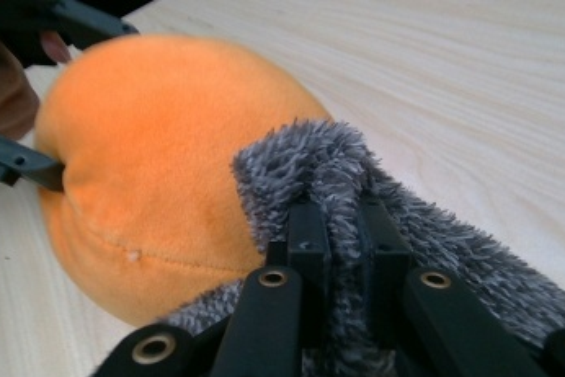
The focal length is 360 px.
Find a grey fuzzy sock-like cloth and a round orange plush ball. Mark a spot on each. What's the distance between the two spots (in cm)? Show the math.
Grey fuzzy sock-like cloth: at (312, 159), depth ≈ 10.1 cm
Round orange plush ball: at (162, 102), depth ≈ 12.2 cm
Difference in the image plane ≈ 5.5 cm
Depth difference = 12.2 − 10.1 = 2.1 cm
Distance = √(difference in the image plane² + depth difference²) = √(5.5² + 2.1²) = 5.9 cm
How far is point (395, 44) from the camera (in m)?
0.285
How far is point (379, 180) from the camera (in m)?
0.117
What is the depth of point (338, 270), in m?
0.084
